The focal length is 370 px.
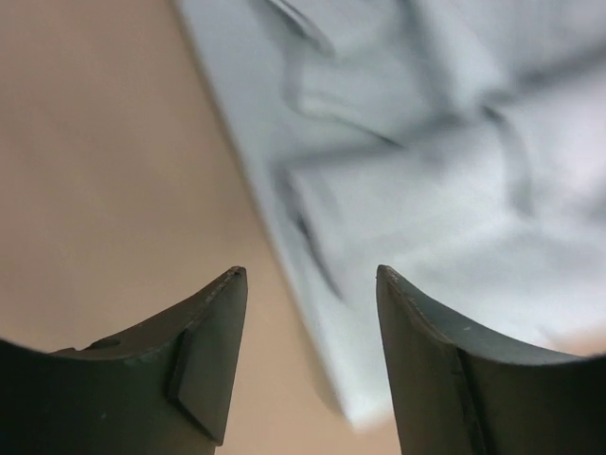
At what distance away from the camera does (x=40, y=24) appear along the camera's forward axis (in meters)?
0.151

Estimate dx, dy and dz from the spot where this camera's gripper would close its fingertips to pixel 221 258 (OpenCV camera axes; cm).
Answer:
(-4.7, -0.3, 4.6)

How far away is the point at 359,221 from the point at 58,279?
0.156 meters

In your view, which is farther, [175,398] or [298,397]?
[298,397]

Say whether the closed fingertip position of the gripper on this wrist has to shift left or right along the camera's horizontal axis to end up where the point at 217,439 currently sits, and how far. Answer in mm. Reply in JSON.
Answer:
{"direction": "left", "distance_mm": 27}

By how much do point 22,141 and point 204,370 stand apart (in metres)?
0.140

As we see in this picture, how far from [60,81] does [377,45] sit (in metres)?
0.147

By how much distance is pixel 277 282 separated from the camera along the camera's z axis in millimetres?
207

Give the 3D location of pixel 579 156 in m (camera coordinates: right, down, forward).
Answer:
(0.145, -0.038, 0.195)

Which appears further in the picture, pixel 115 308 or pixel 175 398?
pixel 115 308

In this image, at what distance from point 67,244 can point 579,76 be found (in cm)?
27.4

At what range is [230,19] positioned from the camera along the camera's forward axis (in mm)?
168

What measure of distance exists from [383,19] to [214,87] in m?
0.090

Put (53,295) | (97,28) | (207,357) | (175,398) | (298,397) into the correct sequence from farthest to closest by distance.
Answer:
(298,397)
(53,295)
(97,28)
(207,357)
(175,398)

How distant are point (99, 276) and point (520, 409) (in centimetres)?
18.7

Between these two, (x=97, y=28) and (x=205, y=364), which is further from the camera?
(x=97, y=28)

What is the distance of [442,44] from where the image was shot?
0.189 metres

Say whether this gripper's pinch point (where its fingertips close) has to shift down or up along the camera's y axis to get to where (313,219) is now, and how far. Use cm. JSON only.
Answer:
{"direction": "up", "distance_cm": 2.4}

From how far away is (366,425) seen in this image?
0.250 metres

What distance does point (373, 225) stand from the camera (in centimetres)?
20.9

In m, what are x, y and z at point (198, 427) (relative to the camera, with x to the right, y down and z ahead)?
(-0.026, 0.048, 0.089)

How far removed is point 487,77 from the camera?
0.633 feet

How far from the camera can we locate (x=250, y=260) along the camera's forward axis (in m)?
0.199

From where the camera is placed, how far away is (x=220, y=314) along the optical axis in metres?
0.107

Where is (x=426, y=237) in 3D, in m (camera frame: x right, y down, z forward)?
(0.070, 0.005, 0.217)

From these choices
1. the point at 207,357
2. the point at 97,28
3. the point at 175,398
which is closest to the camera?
the point at 175,398

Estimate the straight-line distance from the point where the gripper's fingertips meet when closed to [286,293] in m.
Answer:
0.064
